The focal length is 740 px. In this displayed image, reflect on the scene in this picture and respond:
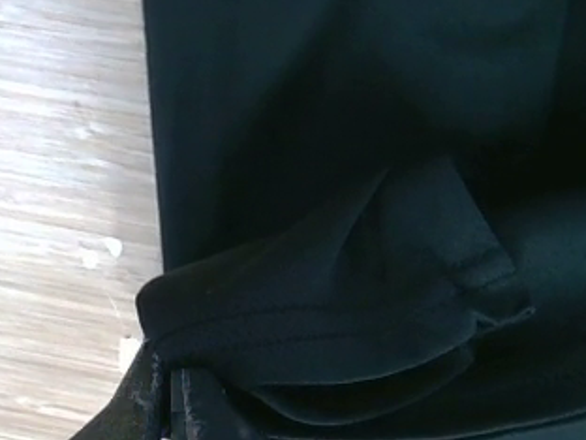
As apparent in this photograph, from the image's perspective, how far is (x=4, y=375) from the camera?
27.2 cm

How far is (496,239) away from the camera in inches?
7.16

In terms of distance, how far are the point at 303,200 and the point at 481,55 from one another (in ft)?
0.201

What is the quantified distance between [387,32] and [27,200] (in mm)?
125

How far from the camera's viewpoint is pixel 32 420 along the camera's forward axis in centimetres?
28.2

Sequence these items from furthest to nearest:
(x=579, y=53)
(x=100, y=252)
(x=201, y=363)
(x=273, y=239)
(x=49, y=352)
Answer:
1. (x=49, y=352)
2. (x=100, y=252)
3. (x=579, y=53)
4. (x=273, y=239)
5. (x=201, y=363)

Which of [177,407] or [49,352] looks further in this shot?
[49,352]

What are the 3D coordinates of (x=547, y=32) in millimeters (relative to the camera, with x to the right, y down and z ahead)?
(64, -47, 202)

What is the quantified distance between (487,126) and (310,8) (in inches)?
2.28

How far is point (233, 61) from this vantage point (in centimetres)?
20.7

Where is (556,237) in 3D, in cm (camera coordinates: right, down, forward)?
(6.1, 0.5, 18.4)

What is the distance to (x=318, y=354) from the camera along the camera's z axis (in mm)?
148

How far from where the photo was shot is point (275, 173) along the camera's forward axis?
8.62 inches

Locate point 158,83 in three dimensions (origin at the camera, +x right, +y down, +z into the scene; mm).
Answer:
(-39, -39, 211)

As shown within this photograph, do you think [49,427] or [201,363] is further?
[49,427]

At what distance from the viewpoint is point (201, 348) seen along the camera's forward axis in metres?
0.136

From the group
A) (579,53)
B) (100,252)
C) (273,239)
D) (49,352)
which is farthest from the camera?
(49,352)

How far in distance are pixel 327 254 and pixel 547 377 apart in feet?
0.212

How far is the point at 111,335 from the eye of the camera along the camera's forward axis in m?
0.262

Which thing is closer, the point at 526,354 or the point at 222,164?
the point at 526,354

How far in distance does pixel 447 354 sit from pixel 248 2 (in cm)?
10.4

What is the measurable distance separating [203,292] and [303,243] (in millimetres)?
29

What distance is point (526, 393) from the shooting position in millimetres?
186
